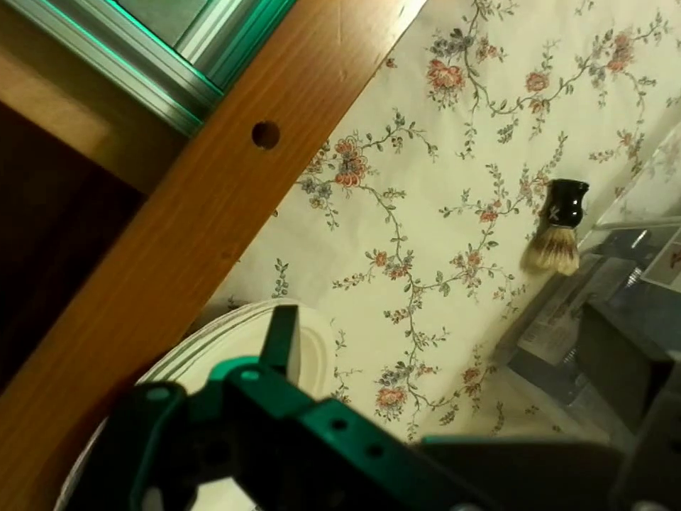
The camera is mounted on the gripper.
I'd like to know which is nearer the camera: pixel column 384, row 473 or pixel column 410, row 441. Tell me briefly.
Pixel column 384, row 473 is the nearer one.
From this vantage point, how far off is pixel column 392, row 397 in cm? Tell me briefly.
Around 55.8 centimetres.
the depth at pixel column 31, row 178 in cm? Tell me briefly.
That's 114.5 centimetres.
